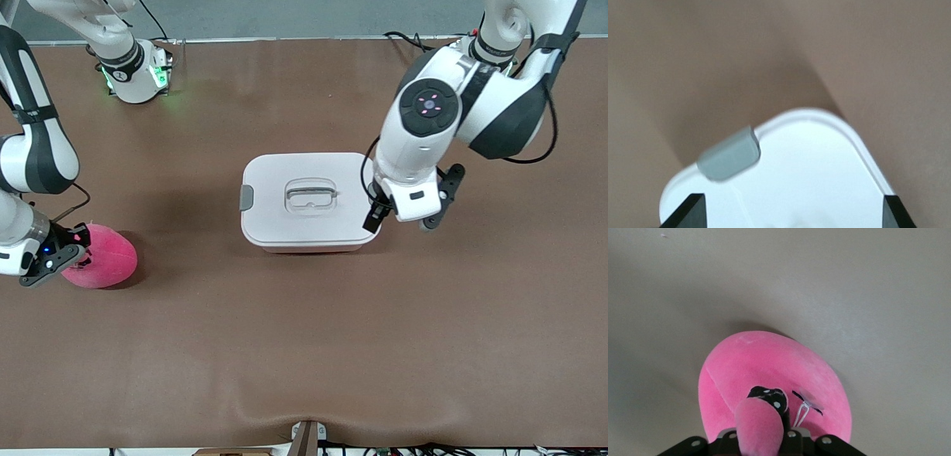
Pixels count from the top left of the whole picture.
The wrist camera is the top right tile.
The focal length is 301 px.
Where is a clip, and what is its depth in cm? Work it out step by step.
Location: (728, 154)
Endpoints: (721, 141), (739, 173)
Size in pixels = sqrt((739 - 721)**2 + (173 - 141)**2) = 37 px
Actual size ~ 3.6 cm
Distance = focal length * actual size / size in pixels = 301 * 3.6 / 37 = 29.3 cm
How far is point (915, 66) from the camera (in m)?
0.410
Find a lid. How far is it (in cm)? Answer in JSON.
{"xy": [818, 172], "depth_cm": 28.7}
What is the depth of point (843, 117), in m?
0.429
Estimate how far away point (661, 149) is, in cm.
46.1
